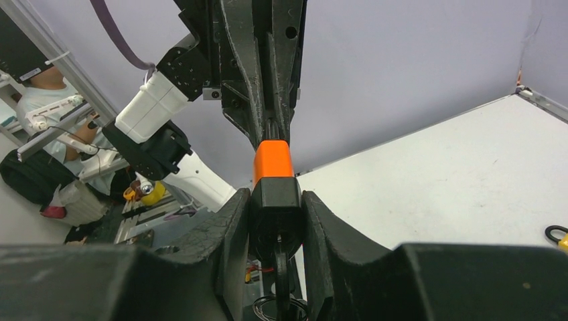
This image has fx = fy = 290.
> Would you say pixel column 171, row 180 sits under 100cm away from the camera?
yes
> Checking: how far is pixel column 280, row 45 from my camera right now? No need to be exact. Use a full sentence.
The z-distance from the camera to pixel column 280, row 45 is 18cm.
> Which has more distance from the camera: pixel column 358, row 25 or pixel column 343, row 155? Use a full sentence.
Looking at pixel column 343, row 155 and pixel column 358, row 25, the one further back is pixel column 343, row 155.
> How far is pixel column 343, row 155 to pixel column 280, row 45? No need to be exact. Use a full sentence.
distance from pixel column 343, row 155 to pixel column 280, row 45 is roughly 75cm
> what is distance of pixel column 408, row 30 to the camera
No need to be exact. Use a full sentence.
The distance from the camera to pixel column 408, row 30 is 69cm.
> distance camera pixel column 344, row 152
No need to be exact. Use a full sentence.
The distance from the camera to pixel column 344, row 152 is 90cm.
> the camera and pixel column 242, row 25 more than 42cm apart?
no
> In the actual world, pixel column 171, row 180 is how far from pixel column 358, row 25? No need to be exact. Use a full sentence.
The distance from pixel column 171, row 180 to pixel column 358, row 25 is 53cm.
